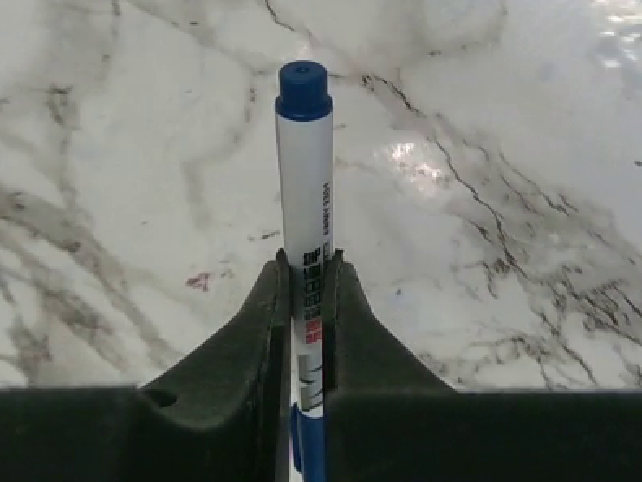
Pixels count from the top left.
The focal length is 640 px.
Prompt: Estimate depth: the spot at column 51, row 154.
Response: 19.1 centimetres

Prompt: Order the white marker seen at column 304, row 189 and the spot at column 555, row 338 by distance to the camera: which is closest?
Response: the white marker seen at column 304, row 189

Prompt: Estimate, in the real 3D scene, the distance from the white marker seen at column 304, row 189 to the marble table seen at column 59, row 43.
Response: 9.5 centimetres

